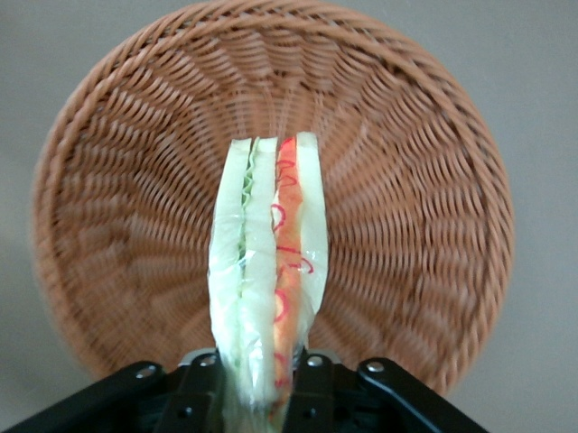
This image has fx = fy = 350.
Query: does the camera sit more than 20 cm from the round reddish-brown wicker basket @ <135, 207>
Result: Yes
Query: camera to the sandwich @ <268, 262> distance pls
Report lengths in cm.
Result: Close to 13.3 cm.
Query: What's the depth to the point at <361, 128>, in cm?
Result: Roughly 23.7 cm from the viewpoint.
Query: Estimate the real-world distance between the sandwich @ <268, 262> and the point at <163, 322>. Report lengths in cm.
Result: About 17.4 cm apart.
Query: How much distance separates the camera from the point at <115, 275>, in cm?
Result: 25.3 cm.
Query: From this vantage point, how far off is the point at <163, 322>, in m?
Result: Looks like 0.268 m.
